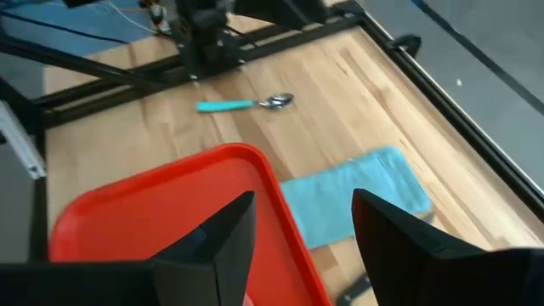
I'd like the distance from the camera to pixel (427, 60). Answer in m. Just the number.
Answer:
1.775
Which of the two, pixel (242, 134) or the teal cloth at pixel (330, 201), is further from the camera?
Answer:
pixel (242, 134)
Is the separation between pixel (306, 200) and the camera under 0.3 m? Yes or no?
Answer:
No
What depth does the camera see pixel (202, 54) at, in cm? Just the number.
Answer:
56.5
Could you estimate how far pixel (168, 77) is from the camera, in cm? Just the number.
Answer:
57.9
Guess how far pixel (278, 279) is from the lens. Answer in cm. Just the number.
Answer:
39.6
